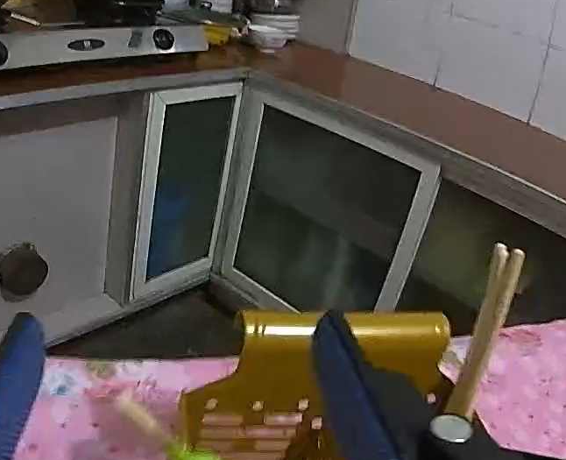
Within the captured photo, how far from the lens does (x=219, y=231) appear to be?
1.559m

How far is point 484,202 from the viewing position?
109.4 cm

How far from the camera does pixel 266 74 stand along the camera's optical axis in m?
1.306

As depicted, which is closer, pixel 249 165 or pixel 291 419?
pixel 291 419

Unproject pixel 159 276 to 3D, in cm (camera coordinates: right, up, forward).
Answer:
(-33.9, -13.1, 147.4)

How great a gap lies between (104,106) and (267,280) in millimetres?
693

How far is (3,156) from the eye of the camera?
0.956 m

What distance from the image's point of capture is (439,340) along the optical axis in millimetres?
257

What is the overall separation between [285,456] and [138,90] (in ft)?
3.259

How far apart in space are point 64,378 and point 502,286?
300 mm

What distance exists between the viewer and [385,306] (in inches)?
50.52

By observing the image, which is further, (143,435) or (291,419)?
(143,435)

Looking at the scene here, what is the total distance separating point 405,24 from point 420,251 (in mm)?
821

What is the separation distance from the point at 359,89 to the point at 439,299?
22.09 inches

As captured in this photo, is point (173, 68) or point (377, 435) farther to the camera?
point (173, 68)

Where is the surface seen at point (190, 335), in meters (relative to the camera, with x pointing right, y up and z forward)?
(-0.260, -0.305, 1.529)

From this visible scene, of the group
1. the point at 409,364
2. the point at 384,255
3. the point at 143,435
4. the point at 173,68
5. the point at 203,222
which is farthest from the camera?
the point at 203,222

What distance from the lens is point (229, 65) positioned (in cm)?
131.6

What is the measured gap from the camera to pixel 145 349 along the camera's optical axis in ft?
4.704

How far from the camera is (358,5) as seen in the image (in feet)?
5.596

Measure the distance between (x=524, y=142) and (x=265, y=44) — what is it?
0.826 meters

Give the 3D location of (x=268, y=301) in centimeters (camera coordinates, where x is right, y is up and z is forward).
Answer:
(-3.8, -20.4, 153.7)

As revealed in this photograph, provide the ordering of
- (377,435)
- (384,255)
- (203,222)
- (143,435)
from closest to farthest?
(377,435) < (143,435) < (384,255) < (203,222)
